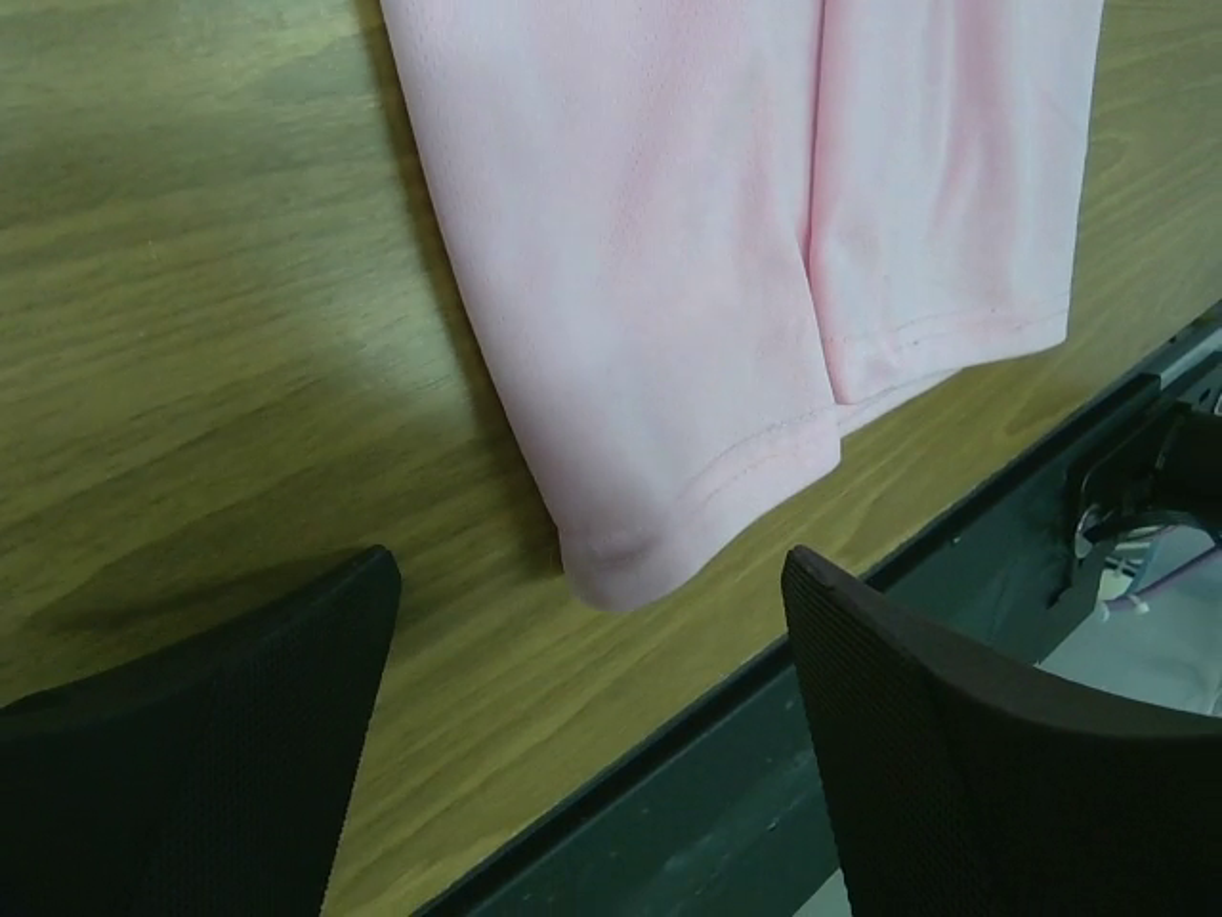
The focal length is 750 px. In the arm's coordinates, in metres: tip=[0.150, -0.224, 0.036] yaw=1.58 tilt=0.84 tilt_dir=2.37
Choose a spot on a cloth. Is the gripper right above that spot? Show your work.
Cloth: pixel (745, 220)
Where the gripper would land: (517, 522)
Gap right in the picture ≈ 0.061 m
Gap up in the picture ≈ 0.064 m
Picture right, in the arm's axes = (cos(yaw), sin(yaw)) = (cos(1.58), sin(1.58)) = (-0.009, 1.000)
Picture up, in the arm's axes = (-sin(yaw), cos(yaw)) = (-1.000, -0.009)
Move = gap right · picture right + gap up · picture up = 0.061 · (-0.009, 1.000) + 0.064 · (-1.000, -0.009) = (-0.065, 0.060) m
New position = tip + move = (0.150, -0.224) + (-0.065, 0.060) = (0.085, -0.164) m
Distance to move = √((-0.065)² + 0.060²) = 0.088 m
Lined up (within 0.02 m)? 0.088 ≥ 0.02, so no
